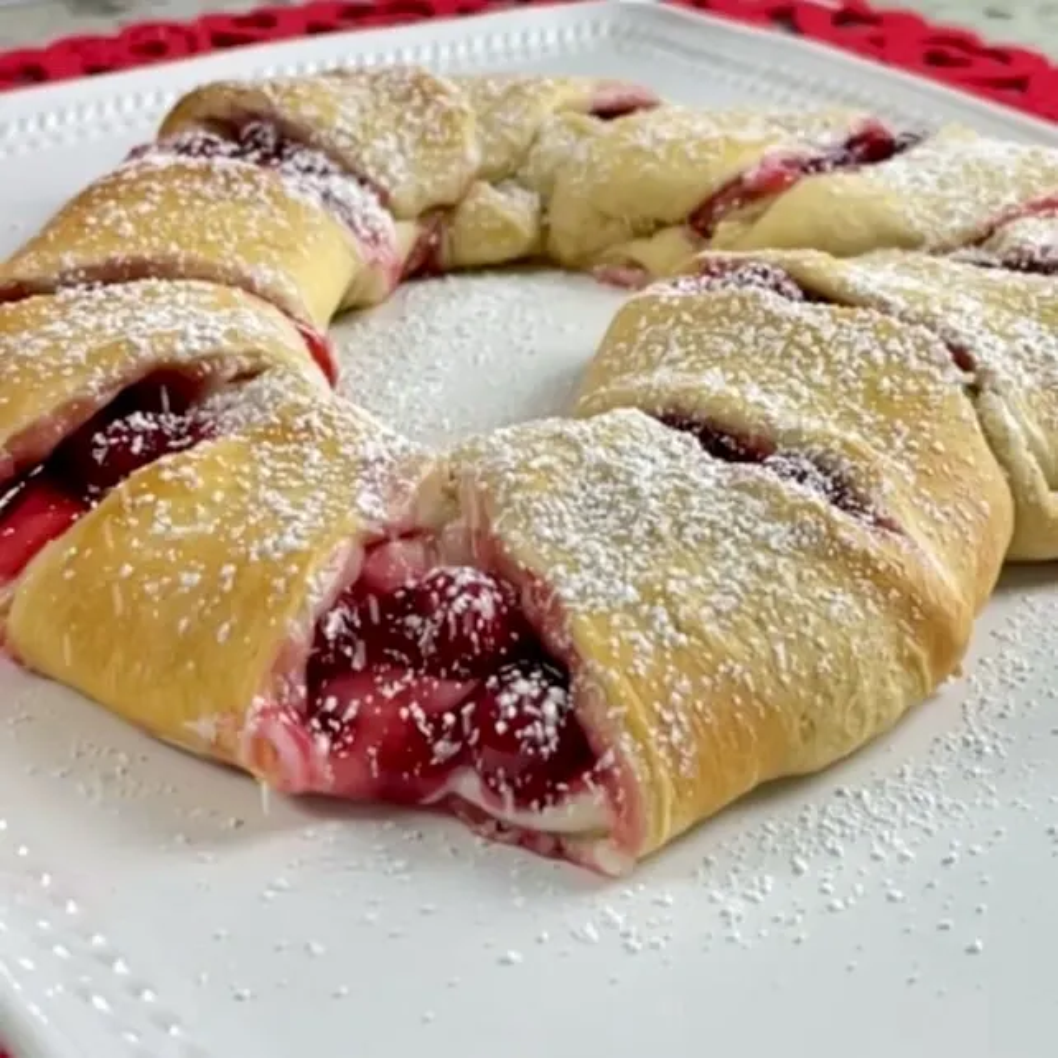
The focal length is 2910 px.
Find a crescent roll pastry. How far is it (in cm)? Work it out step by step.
Position in the image: (688, 628)
Endpoints: (480, 559), (959, 653)
Size in the image = sqrt((959 - 480)^2 + (653 - 559)^2) = 488 px
True size ≈ 7.6 cm
Distance = focal length * true size / size in the image = 2910 * 7.6 / 488 = 45.3 cm
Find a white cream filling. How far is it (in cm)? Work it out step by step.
Position in the image: (534, 819)
Endpoints: (442, 790), (608, 823)
Size in the image = sqrt((608 - 442)^2 + (823 - 790)^2) = 169 px
True size ≈ 2.6 cm
Distance = focal length * true size / size in the image = 2910 * 2.6 / 169 = 44.8 cm
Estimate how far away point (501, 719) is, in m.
0.44
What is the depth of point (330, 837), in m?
0.44
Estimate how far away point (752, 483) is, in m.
0.47
